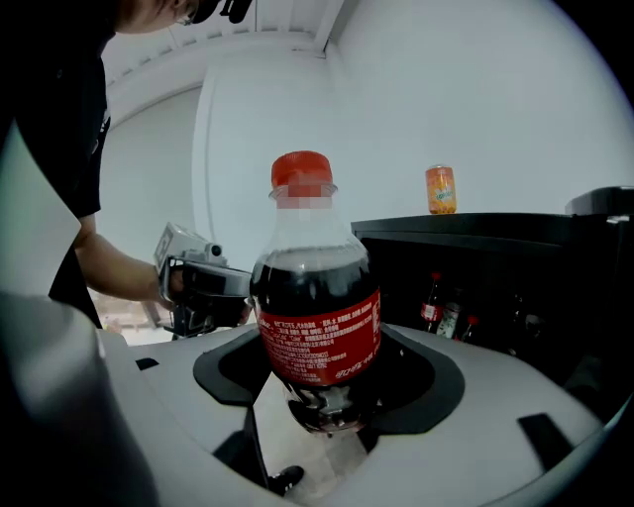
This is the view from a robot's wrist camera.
### How distant is the cola bottle seen at (318, 318) from the spot at (359, 320)? Answer in a sentence.
Measured point to point, the spot at (359, 320) and the cola bottle seen at (318, 318) are 2.1 centimetres apart.

### camera to the spot at (377, 122) distance pls
Answer in a sentence.
The estimated depth of the spot at (377, 122) from the camera is 62.0 centimetres.

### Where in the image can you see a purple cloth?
I can't spot any purple cloth.

